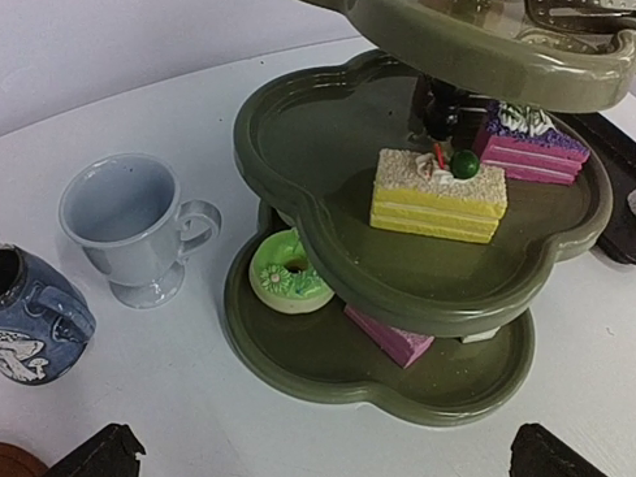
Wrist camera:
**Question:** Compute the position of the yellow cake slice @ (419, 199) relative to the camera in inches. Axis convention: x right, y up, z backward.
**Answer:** [1.7, 0.5, -8.2]

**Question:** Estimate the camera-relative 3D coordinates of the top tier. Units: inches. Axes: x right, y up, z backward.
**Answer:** [1.6, 2.1, -4.5]

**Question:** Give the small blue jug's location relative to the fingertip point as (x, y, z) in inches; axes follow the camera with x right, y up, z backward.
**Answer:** [-7.6, -0.3, -5.8]

